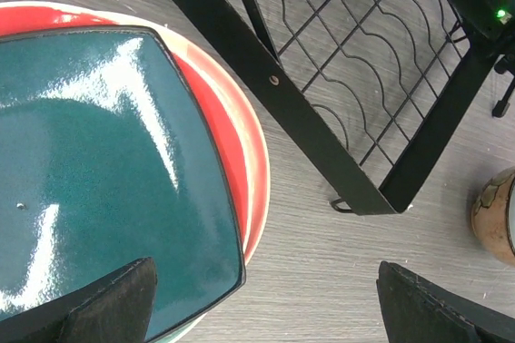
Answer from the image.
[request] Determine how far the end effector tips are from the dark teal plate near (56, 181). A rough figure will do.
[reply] About 14 centimeters.
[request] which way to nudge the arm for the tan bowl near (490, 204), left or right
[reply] Right, I think.
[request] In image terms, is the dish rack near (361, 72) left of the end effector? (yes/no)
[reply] no
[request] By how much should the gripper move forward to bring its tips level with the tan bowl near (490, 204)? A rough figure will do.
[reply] Still 22 centimeters.
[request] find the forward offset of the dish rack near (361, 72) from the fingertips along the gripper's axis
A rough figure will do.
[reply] That'd be 29 centimeters.
